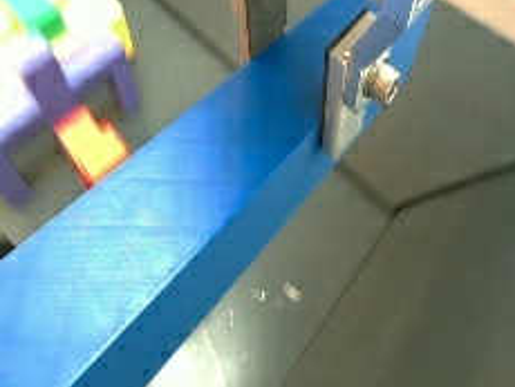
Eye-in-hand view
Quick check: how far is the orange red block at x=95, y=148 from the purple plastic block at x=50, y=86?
Between the orange red block at x=95, y=148 and the purple plastic block at x=50, y=86, the distance is 10.9 cm.
